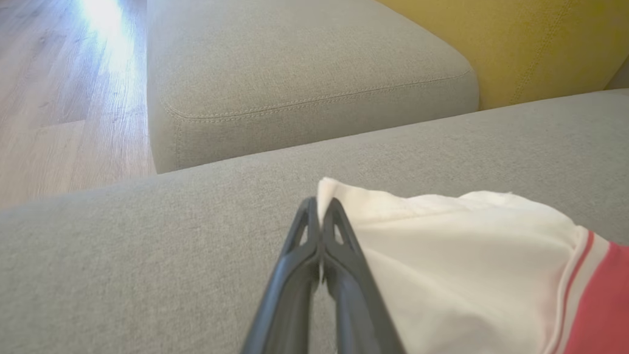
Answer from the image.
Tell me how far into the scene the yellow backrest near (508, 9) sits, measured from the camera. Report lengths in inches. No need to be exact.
The estimated depth of the yellow backrest near (508, 9) from the camera is 19 in.
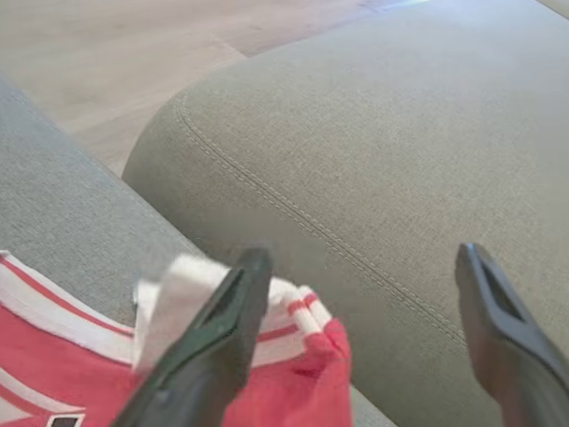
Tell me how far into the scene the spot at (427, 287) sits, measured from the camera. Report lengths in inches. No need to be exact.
The estimated depth of the spot at (427, 287) from the camera is 14 in.
